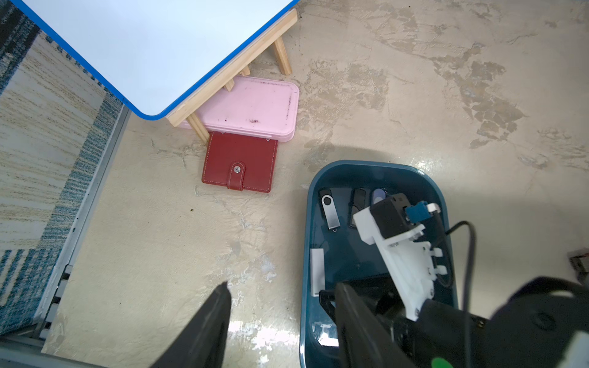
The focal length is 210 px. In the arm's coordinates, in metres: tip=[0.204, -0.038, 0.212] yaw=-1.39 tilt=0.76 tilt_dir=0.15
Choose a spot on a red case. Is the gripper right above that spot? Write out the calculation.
Red case: at (240, 159)
Spot straight below the gripper: (281, 261)
Gap right in the image ≈ -0.063 m
Gap up in the image ≈ 0.135 m
Image right, in the arm's axes = (cos(yaw), sin(yaw)) = (cos(-1.39), sin(-1.39)) = (0.180, -0.984)
Image up, in the arm's axes = (-sin(yaw), cos(yaw)) = (0.984, 0.180)
Move = gap right × image right + gap up × image up = -0.063 × (0.180, -0.984) + 0.135 × (0.984, 0.180) = (0.122, 0.086) m
Target = tip + move = (0.204, -0.038) + (0.122, 0.086) = (0.326, 0.048) m
Distance to move = √(0.122² + 0.086²) = 0.149 m
Lined up (within 0.02 m)? 0.149 ≥ 0.02, so no
